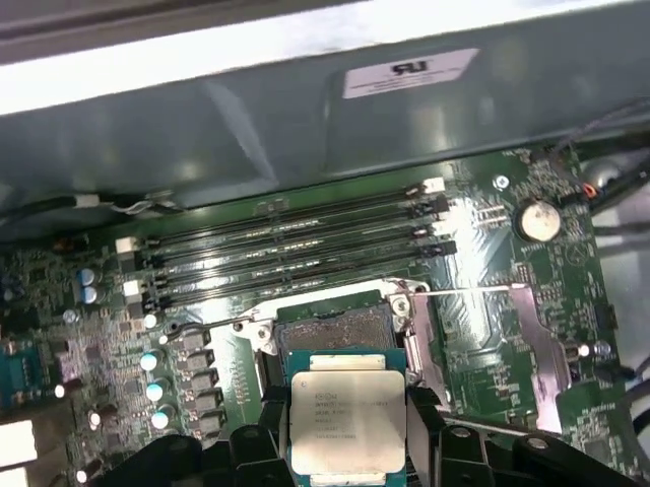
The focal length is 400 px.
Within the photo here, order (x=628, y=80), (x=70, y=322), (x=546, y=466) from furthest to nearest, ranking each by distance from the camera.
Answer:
(x=70, y=322) > (x=628, y=80) > (x=546, y=466)

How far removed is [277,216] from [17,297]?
0.14m

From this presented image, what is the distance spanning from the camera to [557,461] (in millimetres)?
97

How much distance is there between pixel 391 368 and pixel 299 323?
0.06 metres

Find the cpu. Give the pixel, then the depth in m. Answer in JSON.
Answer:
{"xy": [347, 420], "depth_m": 0.150}

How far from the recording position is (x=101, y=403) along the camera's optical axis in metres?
0.20

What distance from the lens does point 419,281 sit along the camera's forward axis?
0.673ft

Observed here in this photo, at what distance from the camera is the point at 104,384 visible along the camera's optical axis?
203 mm

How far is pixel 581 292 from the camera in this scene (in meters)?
0.21

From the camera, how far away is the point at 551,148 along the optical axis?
207 mm

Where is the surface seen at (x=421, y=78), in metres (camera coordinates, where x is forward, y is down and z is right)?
(0.100, -0.043, 0.025)

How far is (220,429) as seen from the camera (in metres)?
0.20

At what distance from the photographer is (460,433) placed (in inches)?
4.38

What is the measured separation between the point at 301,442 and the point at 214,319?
0.08 metres

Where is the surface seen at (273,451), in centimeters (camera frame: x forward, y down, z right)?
(10.0, 5.1, -1.2)

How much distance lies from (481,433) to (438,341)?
9.6 centimetres

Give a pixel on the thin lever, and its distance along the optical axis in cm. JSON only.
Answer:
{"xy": [469, 290], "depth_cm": 20.7}

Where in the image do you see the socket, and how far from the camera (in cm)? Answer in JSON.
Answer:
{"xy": [335, 327], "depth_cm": 20.2}

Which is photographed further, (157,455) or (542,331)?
(542,331)

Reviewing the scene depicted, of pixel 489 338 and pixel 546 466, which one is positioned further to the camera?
pixel 489 338
